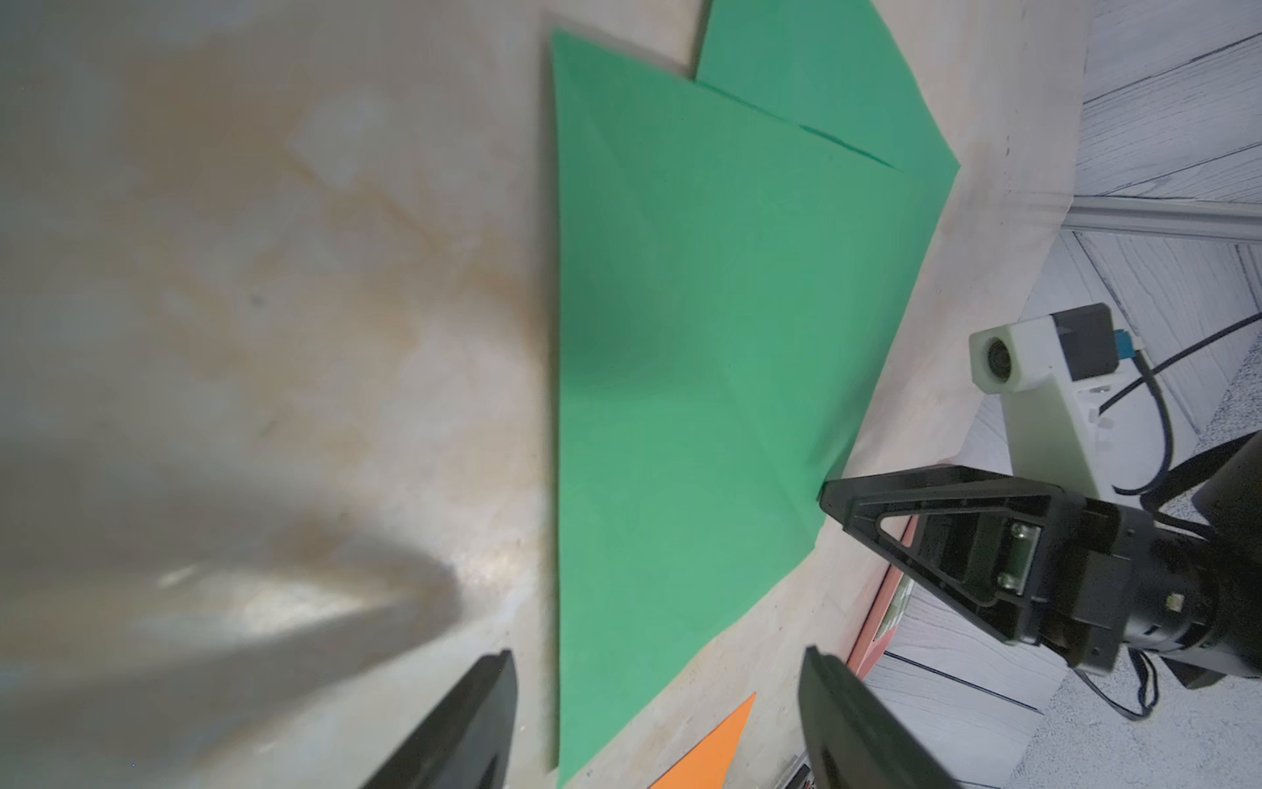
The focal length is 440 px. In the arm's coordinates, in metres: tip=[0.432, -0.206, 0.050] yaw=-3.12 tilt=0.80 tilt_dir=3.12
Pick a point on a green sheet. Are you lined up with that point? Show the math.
Green sheet: at (743, 237)
Going straight down, the gripper lands at: (557, 578)
Gap right in the image ≈ 0.068 m
Gap up in the image ≈ 0.071 m
Image right, in the arm's axes = (cos(yaw), sin(yaw)) = (cos(-3.12), sin(-3.12)) = (-1.000, -0.022)
Image up, in the arm's axes = (-sin(yaw), cos(yaw)) = (0.022, -1.000)
Move = gap right × image right + gap up × image up = 0.068 × (-1.000, -0.022) + 0.071 × (0.022, -1.000) = (-0.066, -0.072) m
Target = tip + move = (0.432, -0.206) + (-0.066, -0.072) = (0.366, -0.278) m
Length of the move = √((-0.066)² + (-0.072)²) = 0.098 m
Lined up (within 0.02 m)? 0.098 ≥ 0.02, so no
